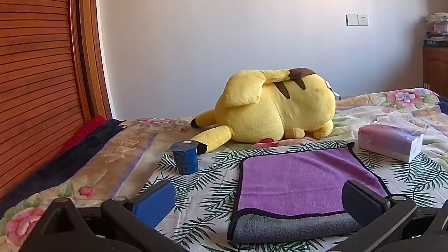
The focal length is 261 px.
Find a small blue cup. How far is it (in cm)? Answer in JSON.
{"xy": [185, 157], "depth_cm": 57.1}
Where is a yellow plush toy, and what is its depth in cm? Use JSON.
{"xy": [275, 110], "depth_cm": 78.3}
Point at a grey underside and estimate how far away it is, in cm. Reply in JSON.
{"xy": [293, 228], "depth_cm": 35.4}
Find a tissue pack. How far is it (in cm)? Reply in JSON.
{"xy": [390, 140], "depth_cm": 55.9}
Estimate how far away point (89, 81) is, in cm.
82.3
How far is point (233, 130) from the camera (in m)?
0.761
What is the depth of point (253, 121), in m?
0.760
